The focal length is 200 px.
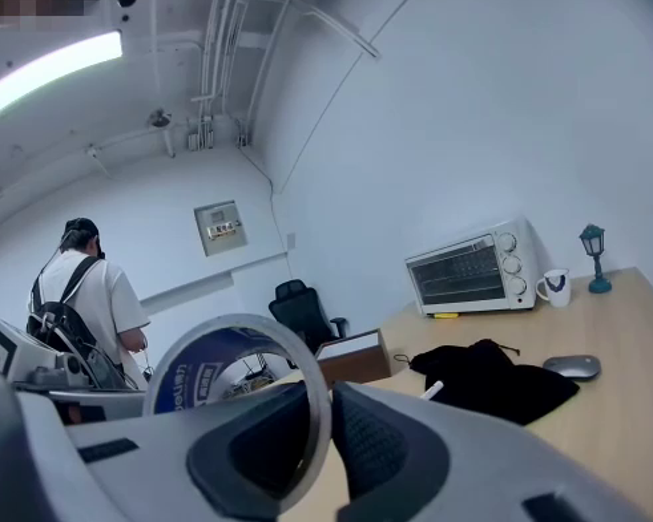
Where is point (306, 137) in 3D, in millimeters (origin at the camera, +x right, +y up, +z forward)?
(-156, 1017, 1527)

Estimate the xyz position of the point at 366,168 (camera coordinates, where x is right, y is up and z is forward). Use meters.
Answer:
(0.236, 0.554, 1.141)

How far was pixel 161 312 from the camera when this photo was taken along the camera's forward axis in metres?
1.63

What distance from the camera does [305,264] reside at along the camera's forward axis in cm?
217.6

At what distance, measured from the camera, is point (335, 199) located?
1463 mm

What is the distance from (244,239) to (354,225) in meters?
1.34

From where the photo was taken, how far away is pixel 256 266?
212.8 cm

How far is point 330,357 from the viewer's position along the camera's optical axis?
499mm

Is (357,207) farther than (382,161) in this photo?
Yes

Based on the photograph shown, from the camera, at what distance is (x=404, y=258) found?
751mm

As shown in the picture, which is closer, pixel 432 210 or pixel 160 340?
pixel 432 210

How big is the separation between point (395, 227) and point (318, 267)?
1021 mm

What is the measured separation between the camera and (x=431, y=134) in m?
0.77

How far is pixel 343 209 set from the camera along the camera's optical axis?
1.42 m

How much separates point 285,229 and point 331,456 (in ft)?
7.18

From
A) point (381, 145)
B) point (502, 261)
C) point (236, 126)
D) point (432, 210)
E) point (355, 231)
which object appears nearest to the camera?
point (502, 261)

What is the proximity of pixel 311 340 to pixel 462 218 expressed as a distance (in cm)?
171.3

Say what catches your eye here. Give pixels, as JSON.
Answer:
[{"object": "tape", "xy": [213, 367]}]
